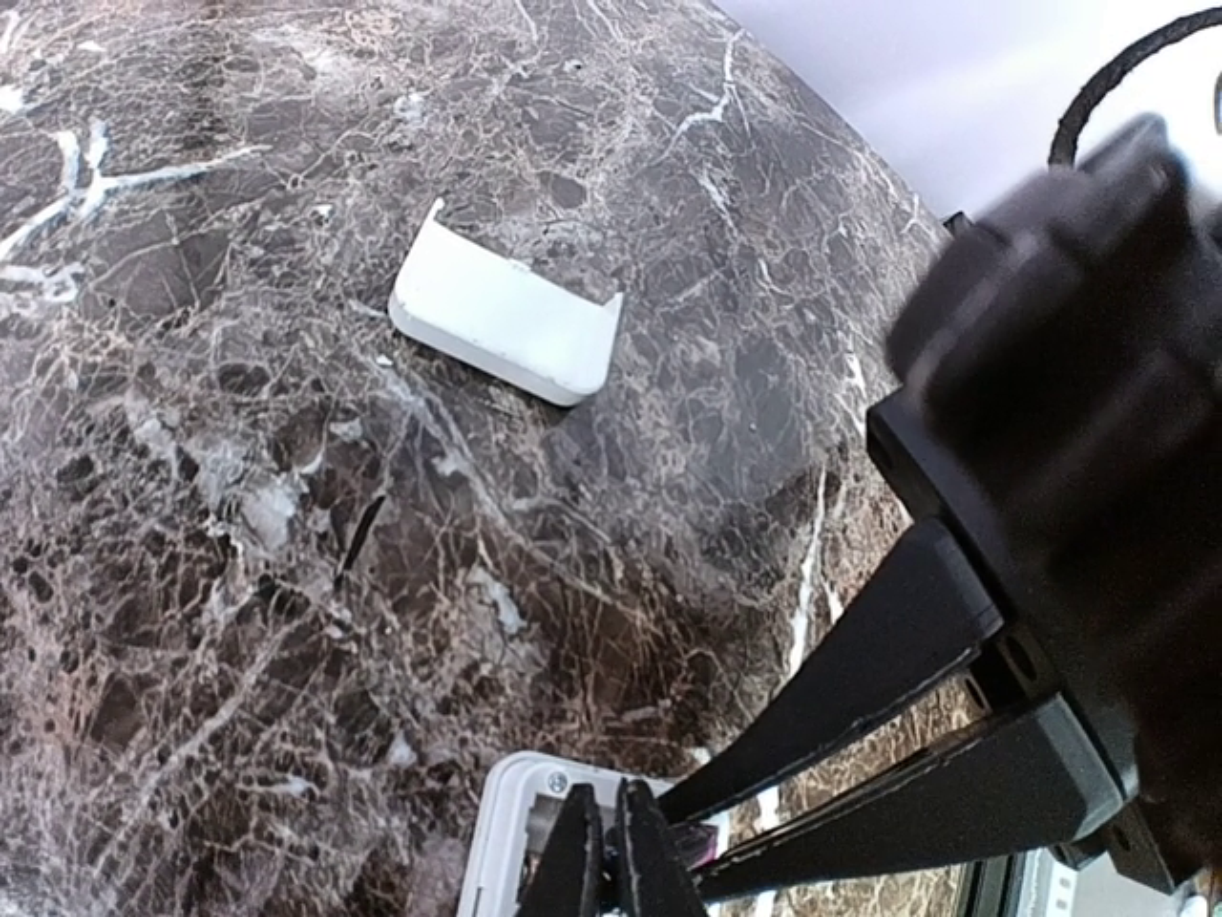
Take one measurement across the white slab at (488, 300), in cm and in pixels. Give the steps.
Real size ≈ 5.5 cm
Edge pixels: (407, 259), (610, 361)
Size in pixels = √((610 − 407)² + (361 − 259)²) = 227 px
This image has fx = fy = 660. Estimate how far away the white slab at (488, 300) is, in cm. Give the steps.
Distance = focal length × real size ÷ size in pixels = 660 × 5.5 ÷ 227 = 16.0 cm
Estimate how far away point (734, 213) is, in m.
0.244
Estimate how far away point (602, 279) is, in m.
0.187
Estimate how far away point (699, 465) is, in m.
0.179
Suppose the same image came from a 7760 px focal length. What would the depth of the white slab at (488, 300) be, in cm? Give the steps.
Distance = focal length × real size ÷ size in pixels = 7760 × 5.5 ÷ 227 = 188.0 cm
